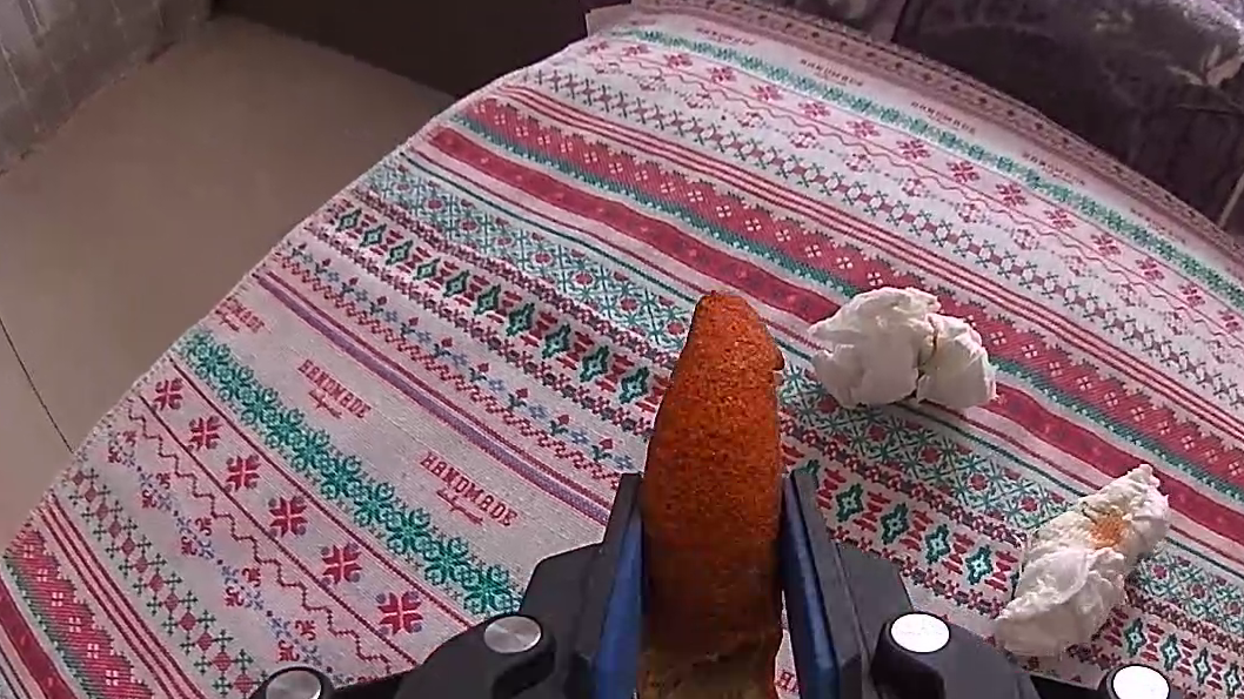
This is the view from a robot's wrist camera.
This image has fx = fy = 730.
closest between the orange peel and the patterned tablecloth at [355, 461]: the orange peel
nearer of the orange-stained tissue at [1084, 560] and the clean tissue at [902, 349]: the orange-stained tissue
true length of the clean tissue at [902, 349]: 6.4 centimeters
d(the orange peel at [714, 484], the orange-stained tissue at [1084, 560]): 16.6 centimeters
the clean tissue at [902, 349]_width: 4.2 centimeters
